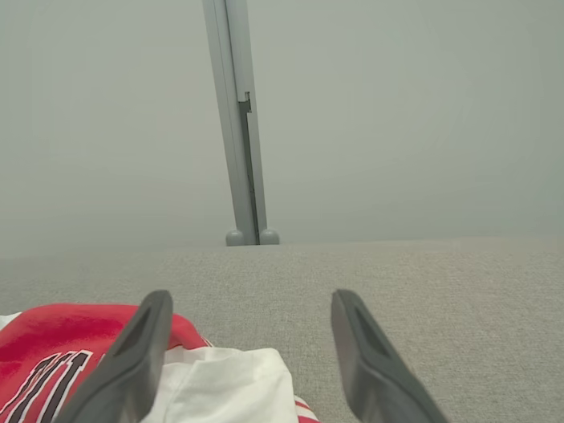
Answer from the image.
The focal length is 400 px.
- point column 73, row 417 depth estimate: 6.1 centimeters.
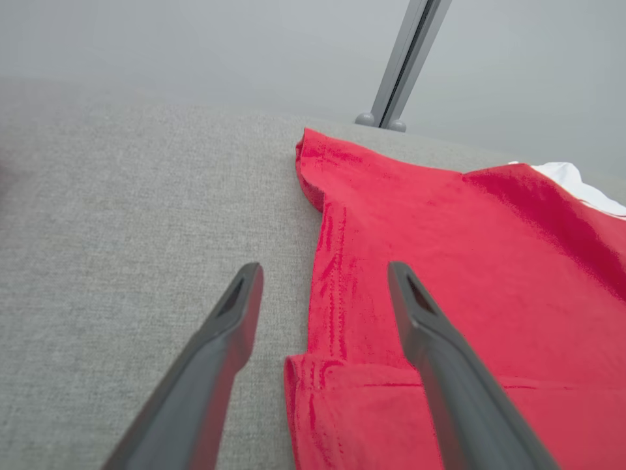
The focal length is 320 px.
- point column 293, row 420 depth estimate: 12.0 centimeters.
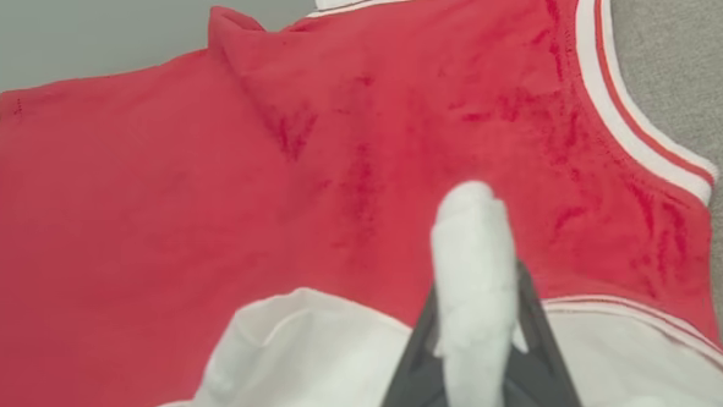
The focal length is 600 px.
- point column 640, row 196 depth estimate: 18.7 centimeters.
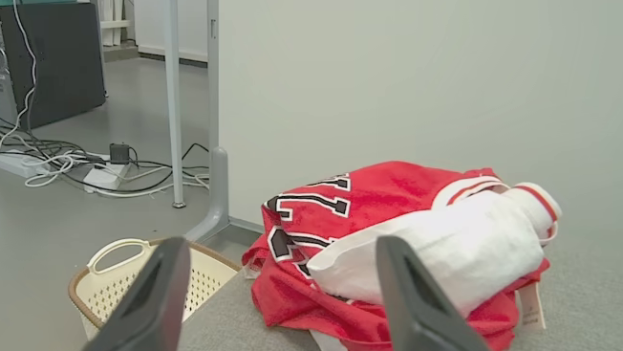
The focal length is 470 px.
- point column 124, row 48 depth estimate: 324.0 centimeters.
